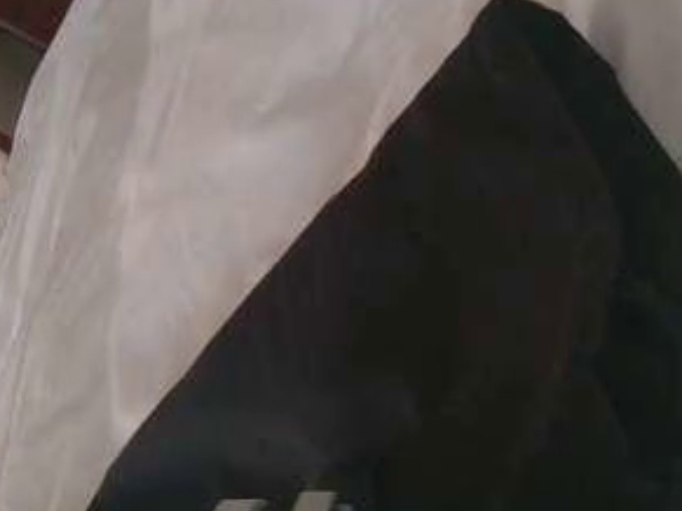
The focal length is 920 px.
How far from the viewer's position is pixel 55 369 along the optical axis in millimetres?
546

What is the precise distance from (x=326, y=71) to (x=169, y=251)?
130 millimetres

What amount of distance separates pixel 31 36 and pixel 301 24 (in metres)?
2.868

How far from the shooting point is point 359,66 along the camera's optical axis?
1.272 ft

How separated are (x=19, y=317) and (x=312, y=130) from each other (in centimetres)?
42.7

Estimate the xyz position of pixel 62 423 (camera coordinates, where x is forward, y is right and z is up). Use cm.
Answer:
(50.0, -14.8, -9.0)

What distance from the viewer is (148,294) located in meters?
0.480

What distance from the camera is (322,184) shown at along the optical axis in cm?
37.4

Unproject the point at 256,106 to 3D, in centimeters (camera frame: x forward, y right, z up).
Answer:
(45.8, -4.1, 7.3)

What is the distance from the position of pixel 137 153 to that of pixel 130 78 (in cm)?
15.9

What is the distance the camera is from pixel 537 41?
21.8 cm

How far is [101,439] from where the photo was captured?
451 millimetres

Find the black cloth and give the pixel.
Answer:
(469, 343)

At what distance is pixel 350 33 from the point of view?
0.413m

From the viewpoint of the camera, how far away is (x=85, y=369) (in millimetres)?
506
